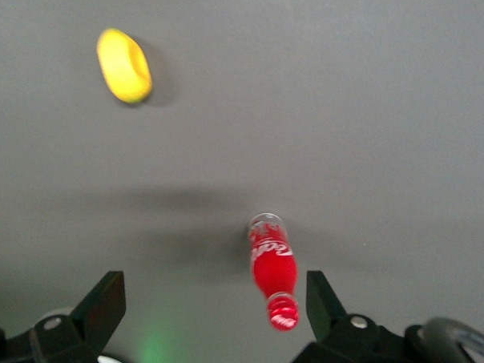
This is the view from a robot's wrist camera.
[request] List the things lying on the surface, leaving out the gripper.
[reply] A yellow rounded object, a Coca-Cola bottle
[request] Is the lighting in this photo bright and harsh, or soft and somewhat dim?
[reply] Soft and somewhat dim
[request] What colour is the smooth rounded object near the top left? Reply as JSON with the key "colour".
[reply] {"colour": "yellow"}
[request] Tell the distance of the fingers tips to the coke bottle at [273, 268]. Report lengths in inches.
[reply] 6.9 inches.
